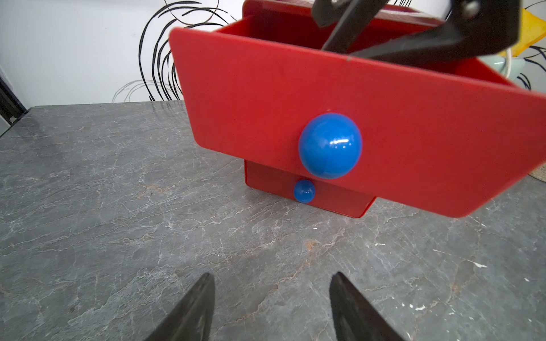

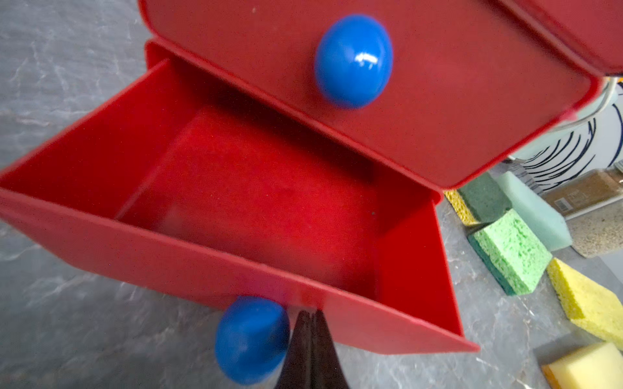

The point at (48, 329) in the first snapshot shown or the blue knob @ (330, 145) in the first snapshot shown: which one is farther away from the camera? The point at (48, 329) in the first snapshot shown.
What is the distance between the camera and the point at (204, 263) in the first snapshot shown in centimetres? 23.1 cm.
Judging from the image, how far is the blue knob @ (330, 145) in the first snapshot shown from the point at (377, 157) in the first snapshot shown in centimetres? 3.8 cm.
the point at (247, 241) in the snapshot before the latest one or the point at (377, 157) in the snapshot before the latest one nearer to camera The point at (377, 157) in the snapshot before the latest one.
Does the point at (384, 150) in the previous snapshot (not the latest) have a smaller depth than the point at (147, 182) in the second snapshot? Yes.
